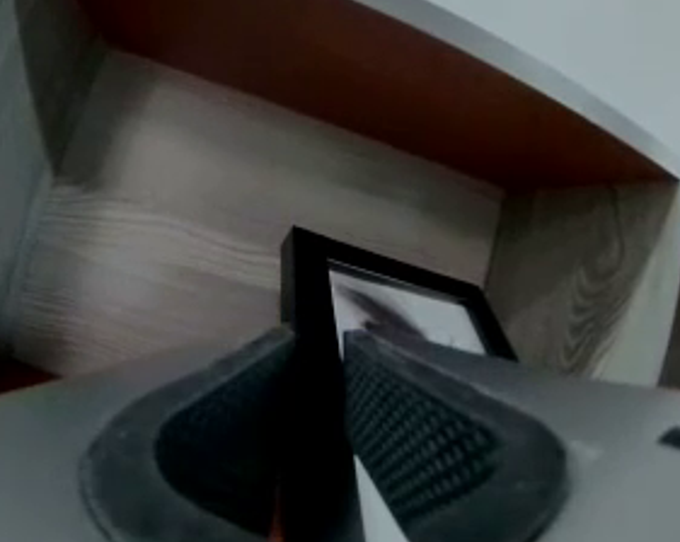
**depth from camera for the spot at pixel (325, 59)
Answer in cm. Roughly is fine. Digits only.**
13

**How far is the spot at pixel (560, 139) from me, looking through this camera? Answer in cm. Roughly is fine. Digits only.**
14

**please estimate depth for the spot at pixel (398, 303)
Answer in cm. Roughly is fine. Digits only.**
15

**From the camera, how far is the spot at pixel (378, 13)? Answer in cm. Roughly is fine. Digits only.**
9

